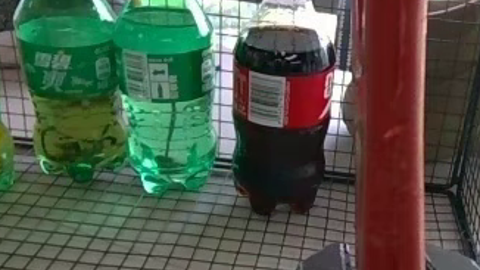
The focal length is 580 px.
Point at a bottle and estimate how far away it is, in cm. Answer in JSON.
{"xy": [164, 30], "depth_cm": 33.5}
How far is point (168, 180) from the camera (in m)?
0.38
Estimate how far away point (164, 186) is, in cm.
38.2
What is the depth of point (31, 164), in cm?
40.6
